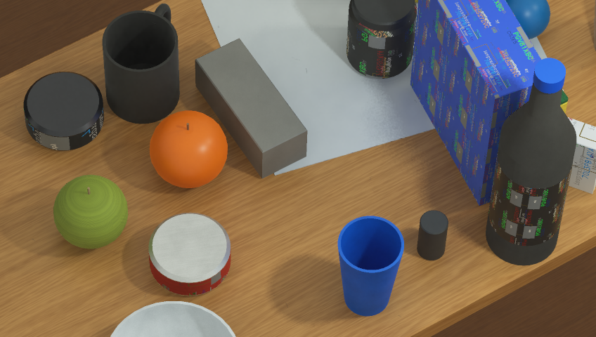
The camera sees the cylinder located at (432, 235) at a depth of 8.8 feet.
The camera sees the can located at (190, 253) at a depth of 8.8 feet.
The camera sees the mug located at (142, 65) at a depth of 9.4 feet.
